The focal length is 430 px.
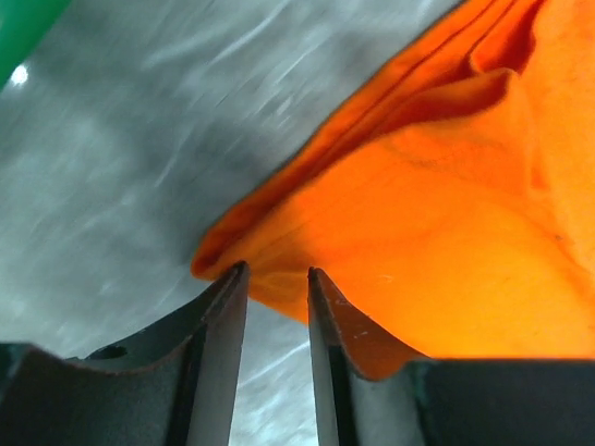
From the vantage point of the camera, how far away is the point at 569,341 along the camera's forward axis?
0.873ft

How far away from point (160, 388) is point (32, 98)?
82mm

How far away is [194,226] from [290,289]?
0.047m

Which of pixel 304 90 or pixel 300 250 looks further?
pixel 300 250

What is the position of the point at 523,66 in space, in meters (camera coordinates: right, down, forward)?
(0.077, -0.053, 0.146)

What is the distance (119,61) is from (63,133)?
0.023m

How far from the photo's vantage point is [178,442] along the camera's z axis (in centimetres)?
6.6

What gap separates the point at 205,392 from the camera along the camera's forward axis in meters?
0.083

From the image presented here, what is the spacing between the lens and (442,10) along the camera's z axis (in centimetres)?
12.6

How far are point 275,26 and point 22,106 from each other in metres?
0.066

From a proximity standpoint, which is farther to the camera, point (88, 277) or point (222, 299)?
point (88, 277)

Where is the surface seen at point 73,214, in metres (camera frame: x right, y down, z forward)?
(-0.063, -0.002, 0.119)

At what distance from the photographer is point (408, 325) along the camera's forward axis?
20.7cm

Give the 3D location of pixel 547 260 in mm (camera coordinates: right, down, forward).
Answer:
(125, 19, 212)

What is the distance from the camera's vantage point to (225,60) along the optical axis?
112mm

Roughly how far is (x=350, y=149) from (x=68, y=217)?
0.287 ft

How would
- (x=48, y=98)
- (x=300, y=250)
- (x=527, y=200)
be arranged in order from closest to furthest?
(x=48, y=98)
(x=300, y=250)
(x=527, y=200)

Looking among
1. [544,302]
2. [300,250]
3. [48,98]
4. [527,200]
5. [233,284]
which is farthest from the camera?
[544,302]

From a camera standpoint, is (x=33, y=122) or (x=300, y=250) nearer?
(x=33, y=122)

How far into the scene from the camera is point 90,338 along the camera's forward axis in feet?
0.475

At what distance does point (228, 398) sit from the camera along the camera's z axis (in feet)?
0.364

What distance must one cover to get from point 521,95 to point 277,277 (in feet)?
0.357

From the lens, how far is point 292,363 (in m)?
0.192
